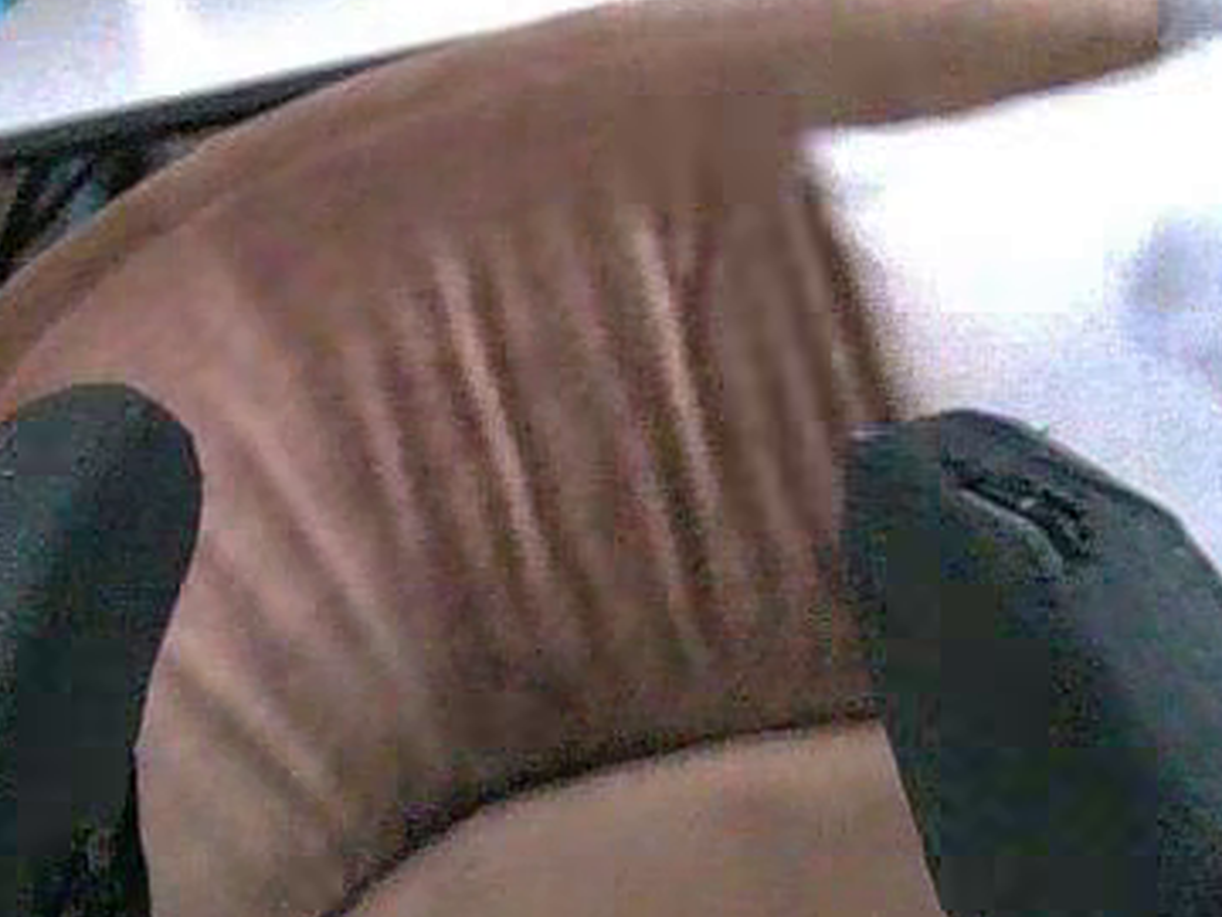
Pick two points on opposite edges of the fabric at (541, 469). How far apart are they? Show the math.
Real span ≈ 40.3 cm
Endpoints: (311, 100), (708, 736)
Span in the image = √((708 − 311)² + (736 − 100)²) = 750 px
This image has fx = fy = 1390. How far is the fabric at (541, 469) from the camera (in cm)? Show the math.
Depth = focal length × real span ÷ span in the image = 1390 × 40.3 ÷ 750 = 74.7 cm
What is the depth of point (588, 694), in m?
0.720
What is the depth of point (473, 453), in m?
0.695
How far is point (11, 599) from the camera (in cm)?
7.1
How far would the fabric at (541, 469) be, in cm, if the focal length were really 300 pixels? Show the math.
Depth = focal length × real span ÷ span in the image = 300 × 40.3 ÷ 750 = 16.1 cm
